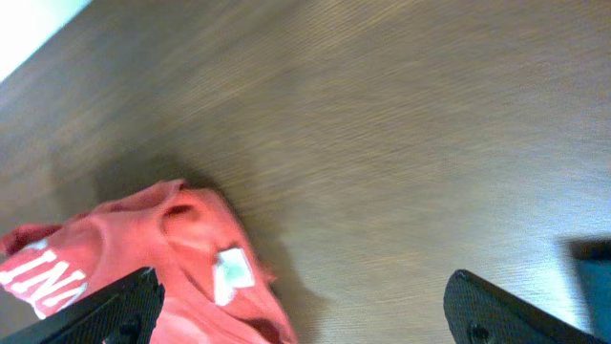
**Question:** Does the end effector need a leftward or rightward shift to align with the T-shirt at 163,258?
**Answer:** Confirmed: left.

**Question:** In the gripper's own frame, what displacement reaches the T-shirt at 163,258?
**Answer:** It's 4.5 inches left, 3.9 inches down and 5.0 inches forward in the gripper's frame.

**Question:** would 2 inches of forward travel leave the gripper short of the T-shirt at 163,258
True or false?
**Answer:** true

